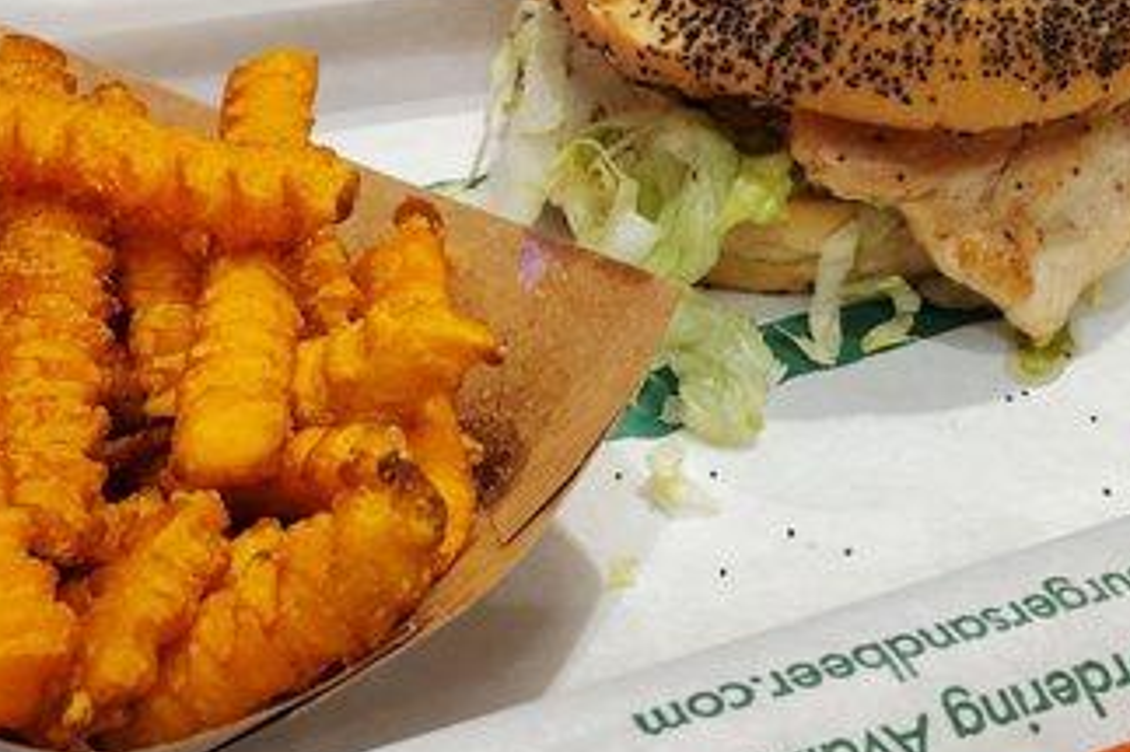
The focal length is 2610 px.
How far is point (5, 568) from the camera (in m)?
0.31
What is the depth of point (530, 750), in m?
0.32
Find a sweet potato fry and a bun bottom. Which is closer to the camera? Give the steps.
Sweet potato fry: at (68, 148), depth: about 36.1 cm
Bun bottom: at (802, 250), depth: about 41.9 cm
Comparison: 36.1 < 41.9
Closer: sweet potato fry
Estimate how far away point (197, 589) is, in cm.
32.4
